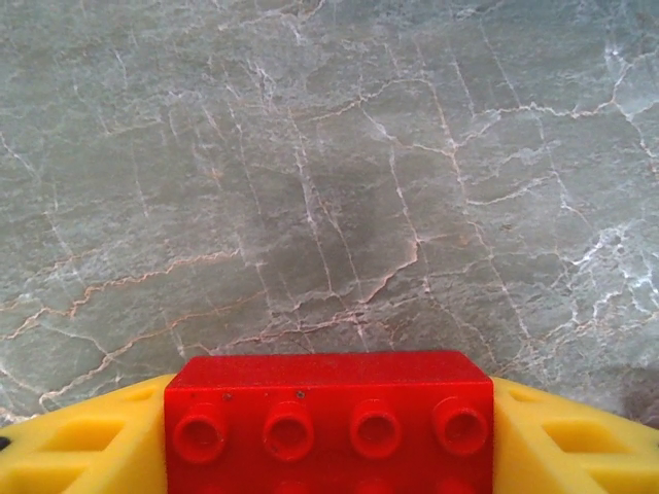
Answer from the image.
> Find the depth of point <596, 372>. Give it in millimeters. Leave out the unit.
99
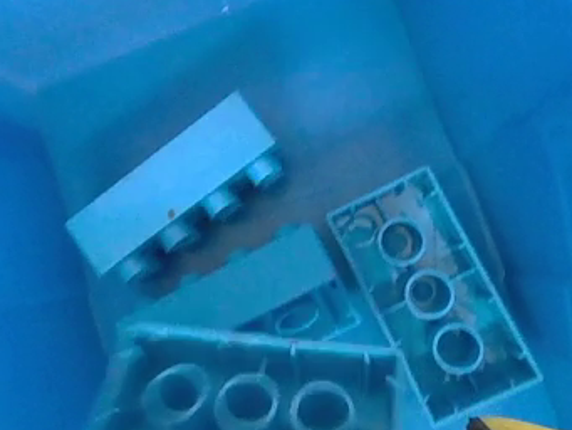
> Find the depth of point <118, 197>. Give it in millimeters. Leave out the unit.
185
